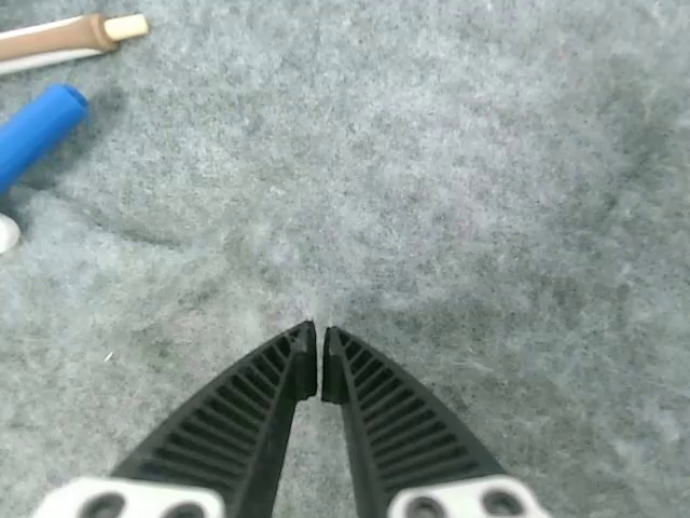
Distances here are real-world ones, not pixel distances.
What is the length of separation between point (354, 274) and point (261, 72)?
0.069 meters

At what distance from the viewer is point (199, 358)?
0.147 metres

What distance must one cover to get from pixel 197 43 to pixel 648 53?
0.139 m

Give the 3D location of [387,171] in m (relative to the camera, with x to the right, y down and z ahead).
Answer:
(0.010, -0.027, 0.147)

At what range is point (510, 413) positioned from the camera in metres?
0.142

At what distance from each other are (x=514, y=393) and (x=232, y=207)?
0.333 feet

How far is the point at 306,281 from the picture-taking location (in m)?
0.148

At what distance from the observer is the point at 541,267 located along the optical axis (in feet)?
0.482

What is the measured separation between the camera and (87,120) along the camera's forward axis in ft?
0.501

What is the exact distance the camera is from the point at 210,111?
0.152 meters

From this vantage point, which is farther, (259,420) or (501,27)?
(501,27)

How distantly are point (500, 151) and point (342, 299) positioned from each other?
0.215 ft

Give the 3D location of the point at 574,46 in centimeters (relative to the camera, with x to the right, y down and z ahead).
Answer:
(6.6, -6.4, 14.8)

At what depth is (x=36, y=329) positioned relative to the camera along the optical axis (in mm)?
147

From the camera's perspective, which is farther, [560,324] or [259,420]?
[560,324]

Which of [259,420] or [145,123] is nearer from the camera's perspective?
[259,420]

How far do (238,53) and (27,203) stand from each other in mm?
80

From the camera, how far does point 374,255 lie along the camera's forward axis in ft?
0.483

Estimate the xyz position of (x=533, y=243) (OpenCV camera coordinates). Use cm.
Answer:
(5.4, -0.5, 14.7)

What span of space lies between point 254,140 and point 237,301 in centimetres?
5.0

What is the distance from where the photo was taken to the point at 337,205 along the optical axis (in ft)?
0.485
